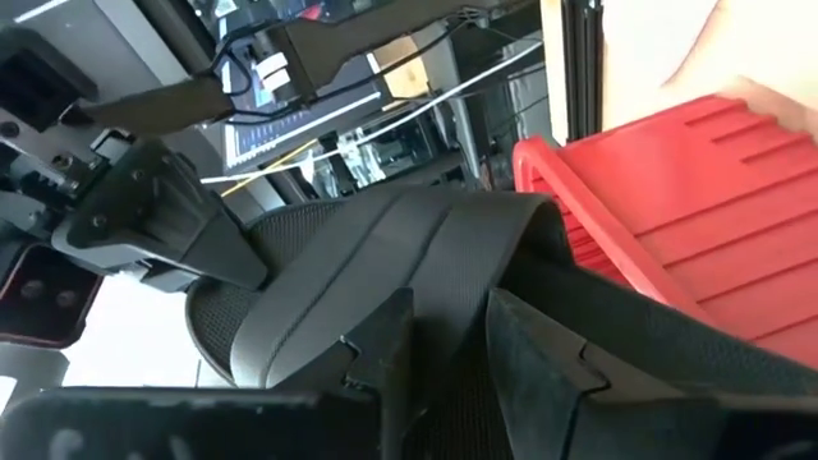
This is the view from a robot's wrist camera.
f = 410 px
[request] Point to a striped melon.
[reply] No striped melon in this image.
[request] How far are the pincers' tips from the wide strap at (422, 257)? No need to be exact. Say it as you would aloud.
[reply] Two centimetres.
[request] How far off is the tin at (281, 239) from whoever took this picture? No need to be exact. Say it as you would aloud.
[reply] No tin in this image.
